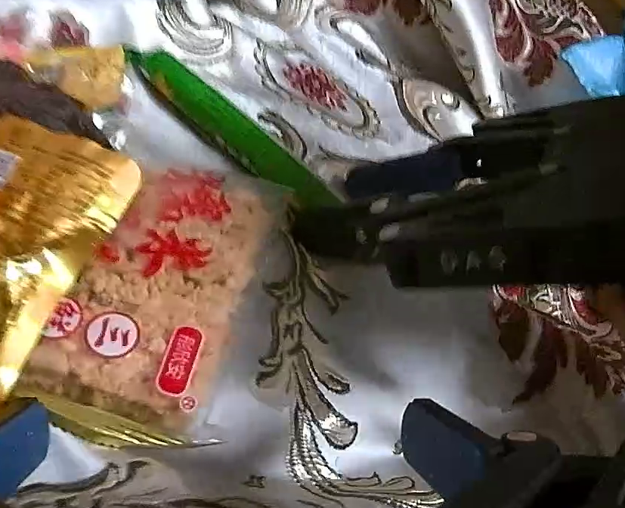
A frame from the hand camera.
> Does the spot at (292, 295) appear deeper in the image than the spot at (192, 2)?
no
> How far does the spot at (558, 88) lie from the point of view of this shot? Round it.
16 inches
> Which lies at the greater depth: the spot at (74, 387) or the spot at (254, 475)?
the spot at (254, 475)
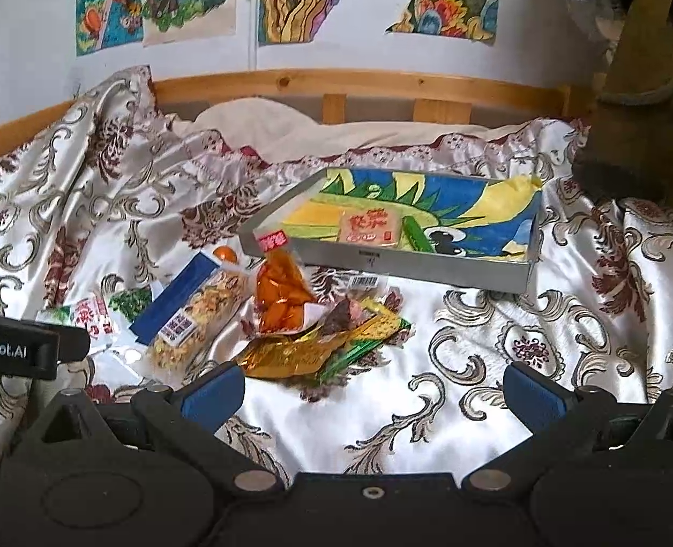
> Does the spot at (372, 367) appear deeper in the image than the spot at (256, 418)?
yes
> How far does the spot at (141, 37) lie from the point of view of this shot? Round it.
31 inches
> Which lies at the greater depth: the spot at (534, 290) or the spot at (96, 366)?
the spot at (534, 290)
